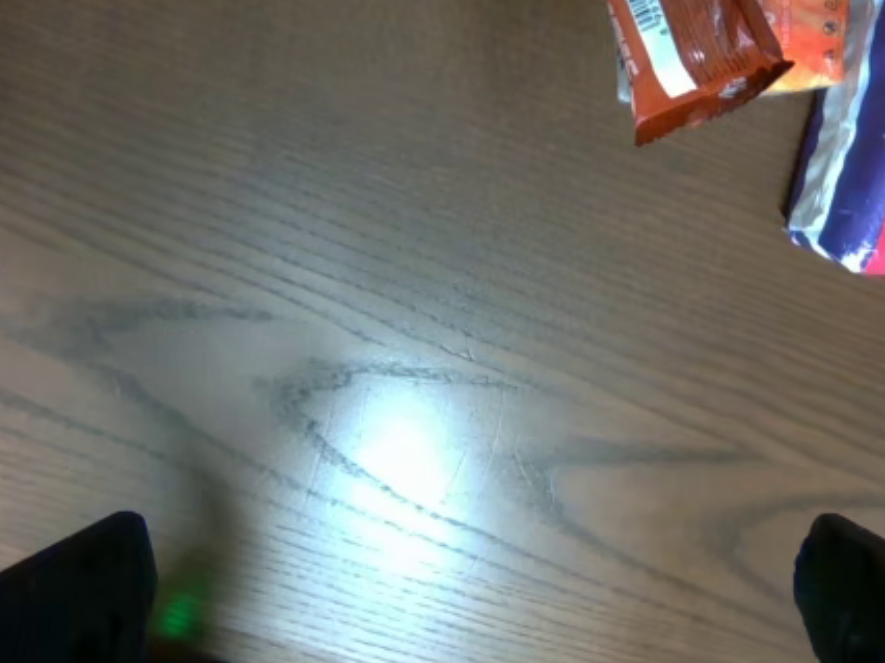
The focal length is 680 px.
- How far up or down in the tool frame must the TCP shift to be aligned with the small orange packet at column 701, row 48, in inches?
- up by 2.2 in
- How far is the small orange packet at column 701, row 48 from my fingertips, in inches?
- 6.7 in
